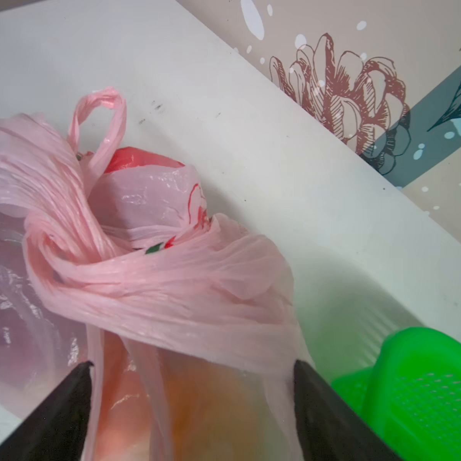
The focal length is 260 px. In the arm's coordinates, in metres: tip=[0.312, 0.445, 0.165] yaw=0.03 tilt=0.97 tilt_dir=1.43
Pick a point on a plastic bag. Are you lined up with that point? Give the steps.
Plastic bag: at (80, 261)
Spot straight below the gripper: (150, 372)
Offset right in the picture: about -0.049 m
Offset up in the picture: about 0.044 m
Picture right, in the arm's axes = (cos(yaw), sin(yaw)) = (cos(0.03), sin(0.03)) = (1.000, 0.030)
Picture up, in the arm's axes = (-sin(yaw), cos(yaw)) = (-0.030, 1.000)
Move = offset right * picture right + offset up * picture up = -0.049 * (1.000, 0.030) + 0.044 * (-0.030, 1.000) = (-0.050, 0.043) m
New position = tip + move = (0.312, 0.445) + (-0.050, 0.043) = (0.262, 0.488) m
Length of the move = sqrt((-0.050)^2 + 0.043^2) = 0.066 m
Lined up (within 0.02 m)? 0.066 >= 0.02, so no
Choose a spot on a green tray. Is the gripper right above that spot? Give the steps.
Green tray: at (431, 399)
Spot straight below the gripper: (150, 372)
Offset right in the picture: about 0.250 m
Offset up in the picture: about -0.024 m
Picture right, in the arm's axes = (cos(yaw), sin(yaw)) = (cos(0.03), sin(0.03)) = (1.000, 0.030)
Picture up, in the arm's axes = (-sin(yaw), cos(yaw)) = (-0.030, 1.000)
Move = offset right * picture right + offset up * picture up = 0.250 * (1.000, 0.030) + (-0.024) * (-0.030, 1.000) = (0.251, -0.017) m
New position = tip + move = (0.312, 0.445) + (0.251, -0.017) = (0.563, 0.428) m
Length of the move = sqrt(0.251^2 + (-0.017)^2) = 0.252 m
Lined up (within 0.02 m)? 0.252 >= 0.02, so no
